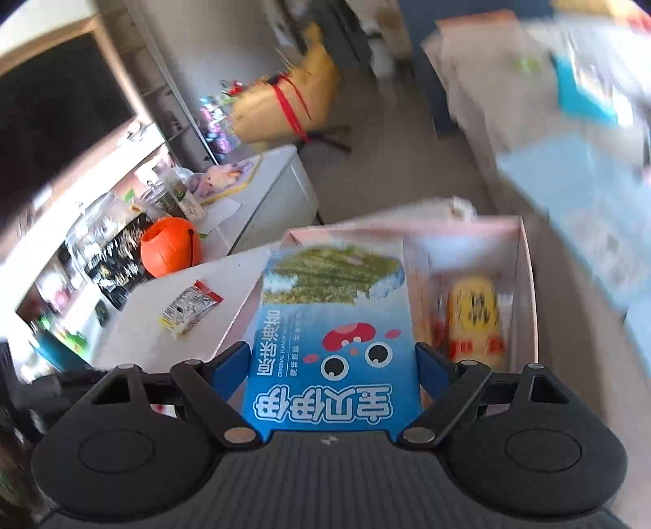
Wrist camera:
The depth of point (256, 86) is 1479 millimeters.
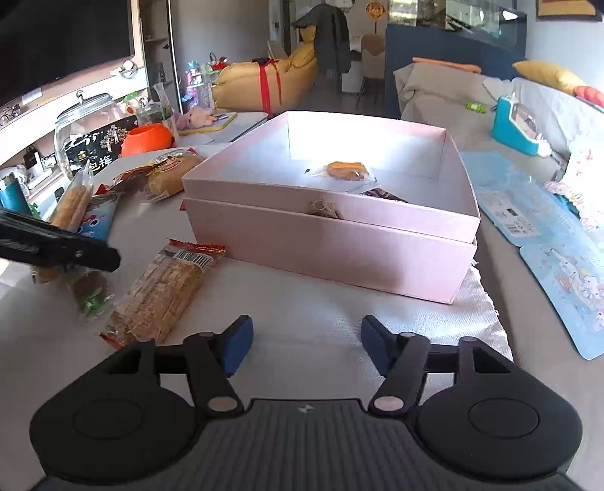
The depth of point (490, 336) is 145 millimeters.
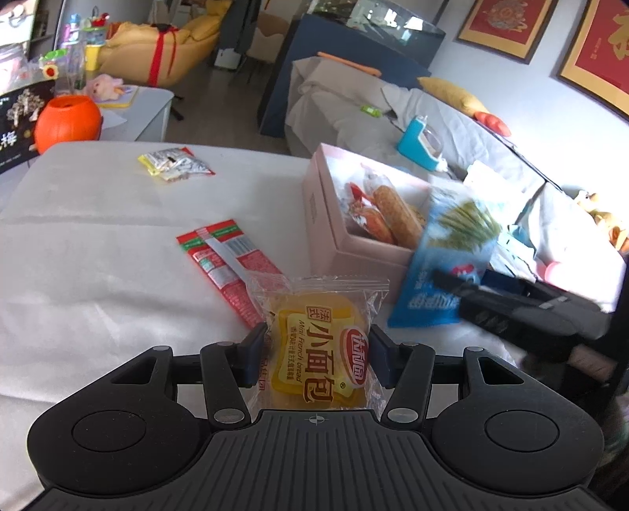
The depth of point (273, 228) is 308 millimeters.
